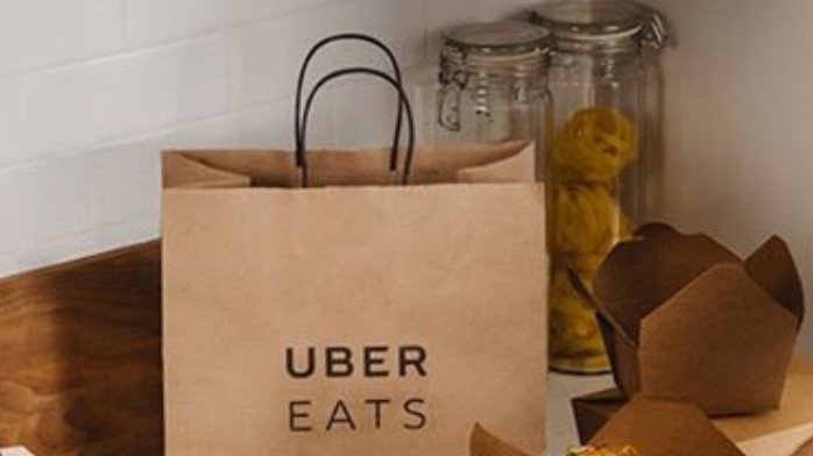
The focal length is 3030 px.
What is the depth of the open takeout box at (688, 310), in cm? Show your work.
Endpoints: (592, 304), (804, 304)
Real span ≈ 18.5 cm
Span in the image = 804 - 592 = 212 px
Distance from the camera = focal length · real span / span in the image = 3030 · 18.5 / 212 = 264.4 cm
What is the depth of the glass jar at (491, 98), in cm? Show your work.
Endpoints: (539, 26), (540, 176)
Real span ≈ 14.1 cm
Span in the image = √((540 - 539)² + (176 - 26)²) = 150 px
Distance from the camera = focal length · real span / span in the image = 3030 · 14.1 / 150 = 284.8 cm
